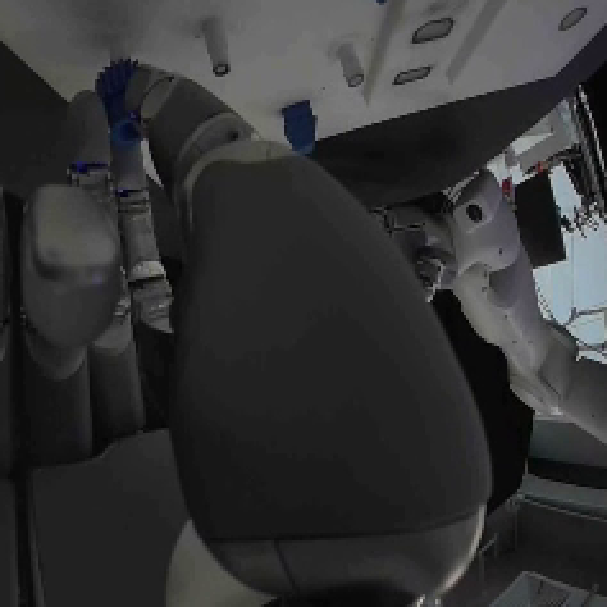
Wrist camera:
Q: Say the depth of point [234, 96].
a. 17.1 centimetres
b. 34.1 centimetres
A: a.
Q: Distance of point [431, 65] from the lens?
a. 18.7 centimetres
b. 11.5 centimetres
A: a.
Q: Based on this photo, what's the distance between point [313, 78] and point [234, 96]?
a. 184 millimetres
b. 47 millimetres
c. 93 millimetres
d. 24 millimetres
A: b.
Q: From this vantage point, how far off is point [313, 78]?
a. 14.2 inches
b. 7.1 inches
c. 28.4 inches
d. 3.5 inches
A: b.
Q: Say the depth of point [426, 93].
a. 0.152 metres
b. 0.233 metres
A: b.
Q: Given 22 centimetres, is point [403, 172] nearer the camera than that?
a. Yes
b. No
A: b.
